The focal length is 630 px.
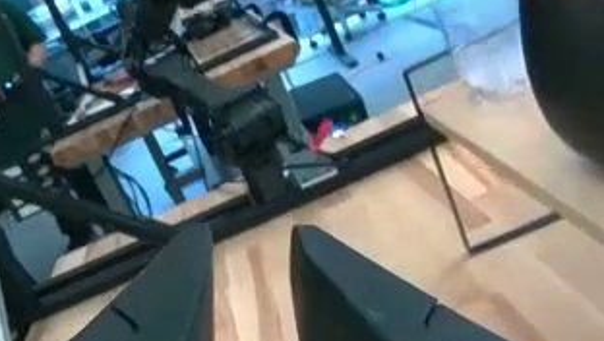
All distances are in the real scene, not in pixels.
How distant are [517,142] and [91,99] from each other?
6.186 ft

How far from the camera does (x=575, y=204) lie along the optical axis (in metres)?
0.345

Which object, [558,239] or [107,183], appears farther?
[107,183]

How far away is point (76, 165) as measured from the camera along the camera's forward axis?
1.772m

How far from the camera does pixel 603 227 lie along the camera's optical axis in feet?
1.054

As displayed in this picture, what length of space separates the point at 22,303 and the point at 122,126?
3.403 ft

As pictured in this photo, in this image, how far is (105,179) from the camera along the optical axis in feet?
5.948

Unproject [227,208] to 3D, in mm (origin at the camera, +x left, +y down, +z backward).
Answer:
(103, 51, -848)

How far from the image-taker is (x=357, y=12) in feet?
13.475

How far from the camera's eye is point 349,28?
4.130 m

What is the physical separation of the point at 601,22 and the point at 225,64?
60.02 inches

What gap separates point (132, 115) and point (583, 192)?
157.1 centimetres

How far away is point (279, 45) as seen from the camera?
180.0cm

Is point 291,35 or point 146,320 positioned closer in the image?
point 146,320

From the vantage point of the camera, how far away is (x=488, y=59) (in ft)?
1.575

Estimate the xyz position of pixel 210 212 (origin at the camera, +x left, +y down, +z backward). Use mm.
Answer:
(129, 57, -861)

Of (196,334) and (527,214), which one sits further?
(527,214)

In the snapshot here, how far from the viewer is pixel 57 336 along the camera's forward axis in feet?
2.437

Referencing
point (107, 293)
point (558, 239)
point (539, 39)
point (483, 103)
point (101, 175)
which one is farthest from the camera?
point (101, 175)

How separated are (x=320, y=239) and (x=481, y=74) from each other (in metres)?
0.415

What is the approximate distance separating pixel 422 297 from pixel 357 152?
0.776m

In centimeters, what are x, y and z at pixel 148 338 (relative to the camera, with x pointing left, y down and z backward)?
(1.6, 1.8, -6.5)

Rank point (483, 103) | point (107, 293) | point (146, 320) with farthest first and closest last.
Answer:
1. point (107, 293)
2. point (483, 103)
3. point (146, 320)
